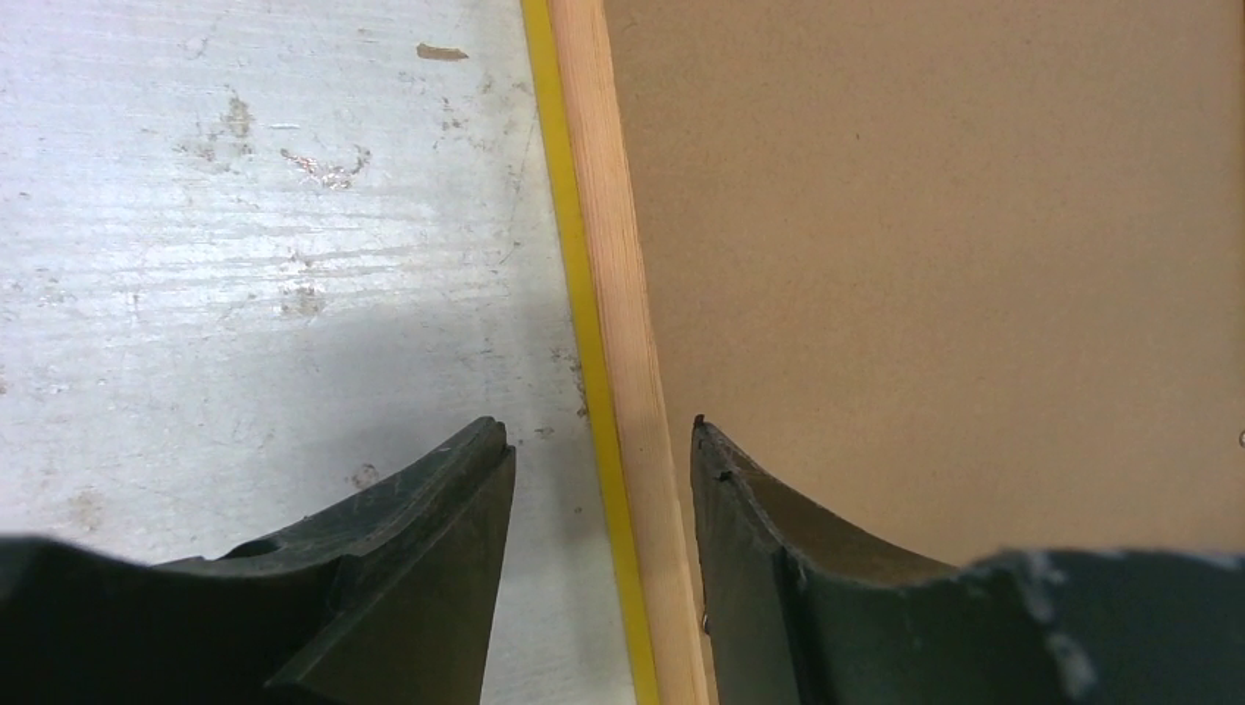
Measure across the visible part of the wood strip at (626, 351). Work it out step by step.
Actual size ≈ 1.4 cm
Edge pixels: (606, 355), (653, 347)
Size in the image = sqrt((653 - 606)^2 + (355 - 347)^2) = 48 px
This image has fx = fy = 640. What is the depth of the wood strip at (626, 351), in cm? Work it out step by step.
Distance from the camera = focal length * actual size / size in the image = 640 * 1.4 / 48 = 18.7 cm
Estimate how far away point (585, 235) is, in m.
0.177
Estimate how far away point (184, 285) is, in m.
0.143
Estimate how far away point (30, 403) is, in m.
0.134
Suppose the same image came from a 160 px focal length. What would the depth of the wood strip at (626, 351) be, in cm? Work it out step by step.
Distance from the camera = focal length * actual size / size in the image = 160 * 1.4 / 48 = 4.7 cm
